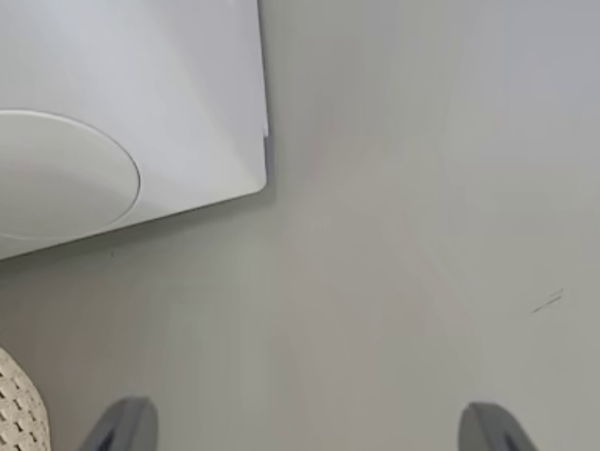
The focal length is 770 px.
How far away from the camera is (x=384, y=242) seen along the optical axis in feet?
1.287

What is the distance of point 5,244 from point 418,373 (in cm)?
24.4

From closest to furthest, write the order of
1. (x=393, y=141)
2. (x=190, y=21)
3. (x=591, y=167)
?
1. (x=190, y=21)
2. (x=591, y=167)
3. (x=393, y=141)

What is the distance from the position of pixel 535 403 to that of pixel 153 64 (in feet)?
0.724

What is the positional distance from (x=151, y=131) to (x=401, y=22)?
0.176 meters

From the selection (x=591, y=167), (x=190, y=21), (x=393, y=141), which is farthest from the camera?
(x=393, y=141)

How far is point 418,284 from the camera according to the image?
375mm

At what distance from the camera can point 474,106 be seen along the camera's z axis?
1.362 feet

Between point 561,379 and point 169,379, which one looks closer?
point 561,379

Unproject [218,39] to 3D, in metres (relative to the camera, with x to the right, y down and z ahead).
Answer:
(-0.037, -0.086, 0.361)

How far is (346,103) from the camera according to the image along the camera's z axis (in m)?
0.442

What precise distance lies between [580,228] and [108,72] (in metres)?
0.228

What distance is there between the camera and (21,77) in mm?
320

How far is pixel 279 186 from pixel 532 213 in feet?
0.447

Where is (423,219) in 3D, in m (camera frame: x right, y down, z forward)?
(0.064, -0.003, 0.392)

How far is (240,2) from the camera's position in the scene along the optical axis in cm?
42.5

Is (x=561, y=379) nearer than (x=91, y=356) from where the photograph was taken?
Yes

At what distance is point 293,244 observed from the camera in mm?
409

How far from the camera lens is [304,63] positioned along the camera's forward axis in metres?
0.465

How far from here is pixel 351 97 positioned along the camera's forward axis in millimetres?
443

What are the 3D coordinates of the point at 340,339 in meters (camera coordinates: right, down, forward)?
(0.021, 0.057, 0.373)

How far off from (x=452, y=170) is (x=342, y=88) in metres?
0.089
